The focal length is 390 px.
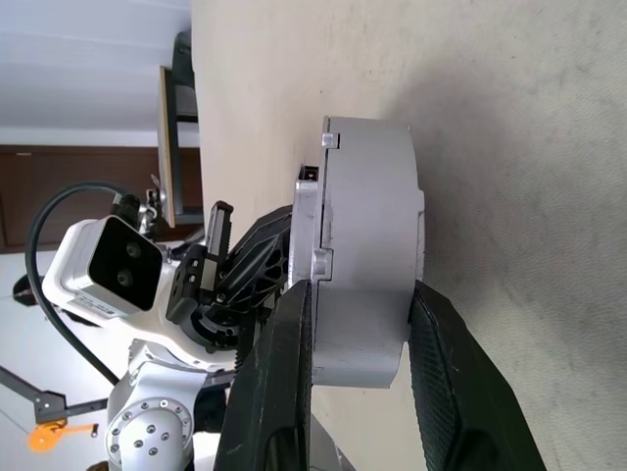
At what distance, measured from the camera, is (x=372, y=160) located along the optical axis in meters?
0.10

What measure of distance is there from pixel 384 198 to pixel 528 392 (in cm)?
7.6

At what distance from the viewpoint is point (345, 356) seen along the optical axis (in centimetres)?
9.3

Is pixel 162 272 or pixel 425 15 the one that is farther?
pixel 162 272

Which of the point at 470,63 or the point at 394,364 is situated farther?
the point at 470,63

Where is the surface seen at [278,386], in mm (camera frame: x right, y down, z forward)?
(-5, 25, 63)

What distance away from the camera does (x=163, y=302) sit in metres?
0.21

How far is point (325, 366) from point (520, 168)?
77 mm

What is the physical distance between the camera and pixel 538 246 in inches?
4.15

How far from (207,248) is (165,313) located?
0.04m

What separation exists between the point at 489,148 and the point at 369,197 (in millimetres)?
51

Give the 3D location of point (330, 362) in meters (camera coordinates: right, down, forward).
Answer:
(0.005, 0.031, 0.094)

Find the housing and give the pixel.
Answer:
(368, 245)

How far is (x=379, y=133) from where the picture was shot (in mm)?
105

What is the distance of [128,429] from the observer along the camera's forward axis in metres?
0.26

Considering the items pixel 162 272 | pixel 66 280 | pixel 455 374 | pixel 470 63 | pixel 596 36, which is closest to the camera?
pixel 455 374

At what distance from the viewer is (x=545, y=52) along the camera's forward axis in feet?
0.33

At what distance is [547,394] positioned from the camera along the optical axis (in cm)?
10.9
